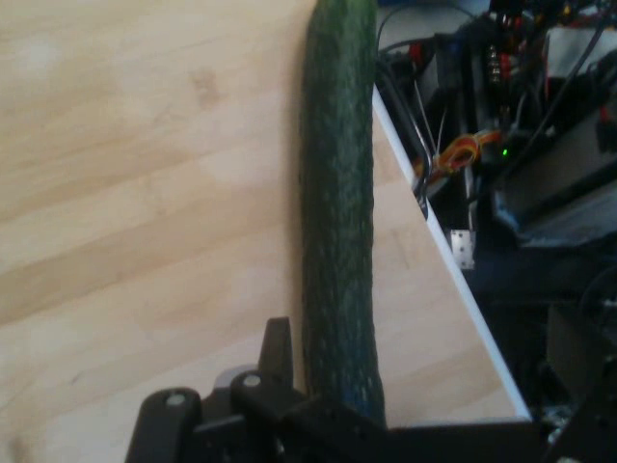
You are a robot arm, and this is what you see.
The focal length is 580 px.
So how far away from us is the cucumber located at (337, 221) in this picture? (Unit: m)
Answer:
0.273 m
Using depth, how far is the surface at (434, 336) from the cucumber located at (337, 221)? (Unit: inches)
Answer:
3.3 in
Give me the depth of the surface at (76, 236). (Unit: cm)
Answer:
29.2 cm
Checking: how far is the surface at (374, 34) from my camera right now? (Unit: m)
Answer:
0.314 m
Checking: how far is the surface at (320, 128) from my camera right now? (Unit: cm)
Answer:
28.7 cm
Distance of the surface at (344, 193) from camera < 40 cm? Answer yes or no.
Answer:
yes
